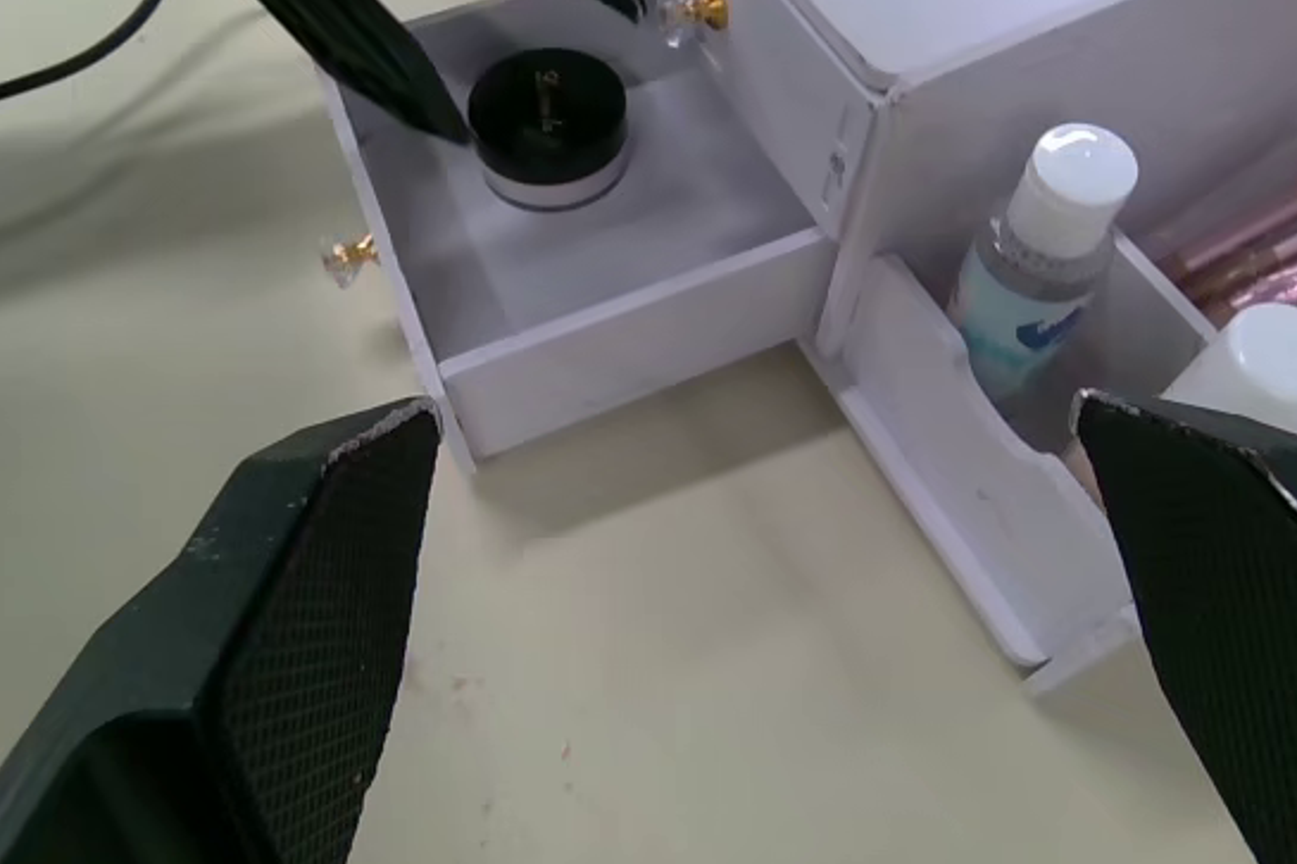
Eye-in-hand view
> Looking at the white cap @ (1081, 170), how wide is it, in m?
About 0.021 m.
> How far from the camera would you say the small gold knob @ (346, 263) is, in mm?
About 286 mm.
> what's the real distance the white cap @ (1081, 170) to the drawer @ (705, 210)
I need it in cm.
About 14.2 cm.
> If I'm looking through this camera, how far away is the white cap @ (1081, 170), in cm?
About 20.1 cm.
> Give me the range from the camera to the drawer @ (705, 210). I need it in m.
About 0.319 m.
